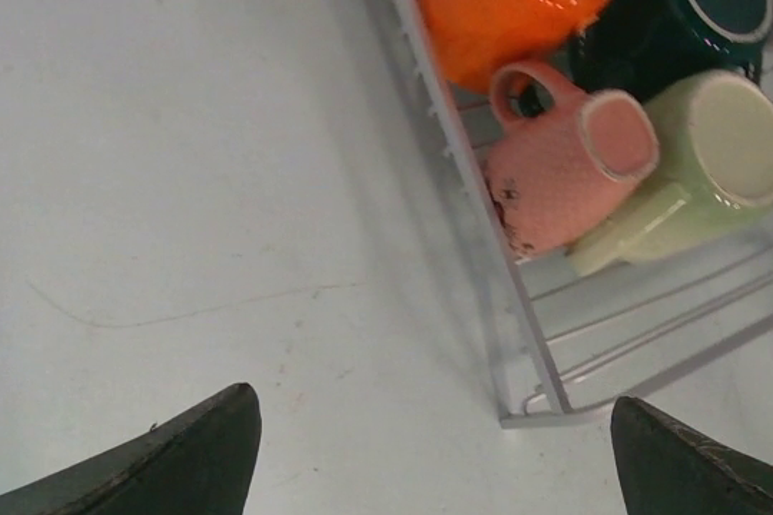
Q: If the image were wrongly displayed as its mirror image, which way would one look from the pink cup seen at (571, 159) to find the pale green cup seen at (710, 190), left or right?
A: left
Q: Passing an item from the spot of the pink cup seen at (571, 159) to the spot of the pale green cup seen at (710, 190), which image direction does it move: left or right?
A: right
